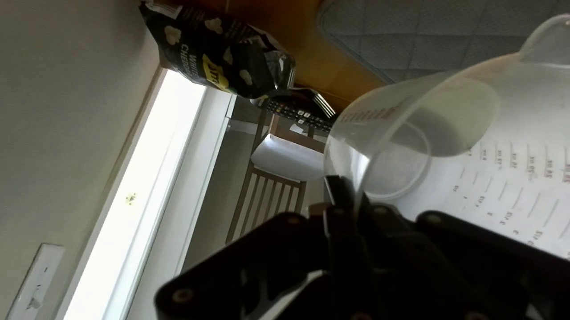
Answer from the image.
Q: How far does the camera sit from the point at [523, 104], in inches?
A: 6.6 inches
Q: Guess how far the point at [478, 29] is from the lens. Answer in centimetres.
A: 31.0 centimetres
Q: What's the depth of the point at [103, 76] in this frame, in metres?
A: 0.374 metres
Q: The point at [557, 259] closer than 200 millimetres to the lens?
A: yes
